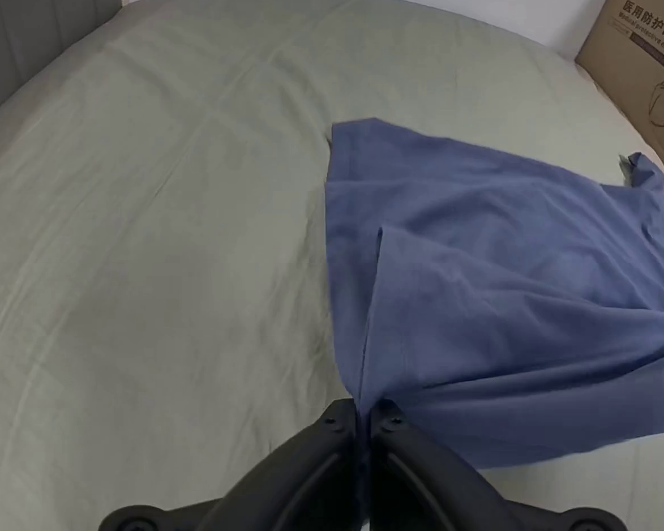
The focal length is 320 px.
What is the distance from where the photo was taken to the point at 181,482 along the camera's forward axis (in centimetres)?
15.2

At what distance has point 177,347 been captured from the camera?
193 millimetres

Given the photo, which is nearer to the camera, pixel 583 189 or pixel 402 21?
pixel 583 189

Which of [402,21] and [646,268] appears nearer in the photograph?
[646,268]

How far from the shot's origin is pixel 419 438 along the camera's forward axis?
7.6 centimetres

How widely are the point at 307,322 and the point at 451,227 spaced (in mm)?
133

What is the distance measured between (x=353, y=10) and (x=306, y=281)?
67.4cm

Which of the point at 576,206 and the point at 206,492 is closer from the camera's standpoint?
the point at 206,492

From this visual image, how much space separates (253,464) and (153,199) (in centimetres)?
22.3

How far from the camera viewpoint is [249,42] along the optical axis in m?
0.42

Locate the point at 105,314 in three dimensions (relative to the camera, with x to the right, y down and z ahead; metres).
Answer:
(-0.166, 0.035, 0.198)

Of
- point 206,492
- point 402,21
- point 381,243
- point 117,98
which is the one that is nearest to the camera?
point 206,492

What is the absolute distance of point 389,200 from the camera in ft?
0.83

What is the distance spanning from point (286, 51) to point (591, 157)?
0.50 metres

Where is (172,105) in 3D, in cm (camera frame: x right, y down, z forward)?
(-19.3, -18.7, 32.3)

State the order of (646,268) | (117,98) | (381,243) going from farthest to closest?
(117,98)
(646,268)
(381,243)

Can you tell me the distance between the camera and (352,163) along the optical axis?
28.6 centimetres

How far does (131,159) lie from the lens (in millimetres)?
275

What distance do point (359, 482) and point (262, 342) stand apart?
128mm

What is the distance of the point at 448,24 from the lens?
60.4 cm

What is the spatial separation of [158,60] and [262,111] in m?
0.26

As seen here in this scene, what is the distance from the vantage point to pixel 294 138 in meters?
0.30

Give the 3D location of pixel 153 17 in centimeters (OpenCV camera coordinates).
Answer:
(-43.4, -56.9, 52.9)
